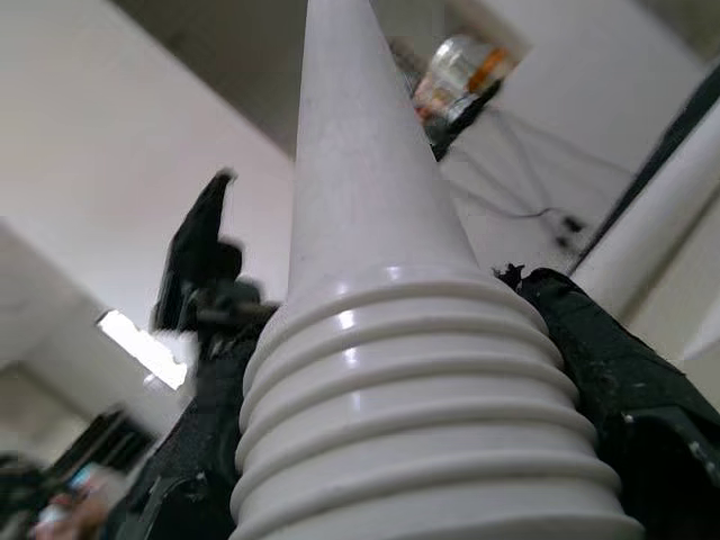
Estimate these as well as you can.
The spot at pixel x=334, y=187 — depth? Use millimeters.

The spot at pixel x=334, y=187 sits about 83 millimeters away.

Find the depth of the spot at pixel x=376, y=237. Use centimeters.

7.2 centimeters from the camera.

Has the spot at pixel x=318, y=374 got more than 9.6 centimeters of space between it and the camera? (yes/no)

no

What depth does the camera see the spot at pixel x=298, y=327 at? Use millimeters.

64 millimeters.

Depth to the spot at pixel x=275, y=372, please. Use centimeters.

6.3 centimeters, roughly.

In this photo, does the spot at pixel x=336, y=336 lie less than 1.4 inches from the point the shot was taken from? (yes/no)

no

